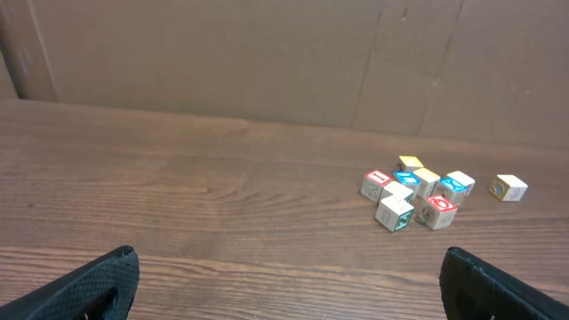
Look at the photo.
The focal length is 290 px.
Query: width of the pale whitish block at pixel (394, 213)?
Result: roughly 41 mm
Query: Say the depth of the pale cube at pixel (508, 188).
Result: roughly 429 mm
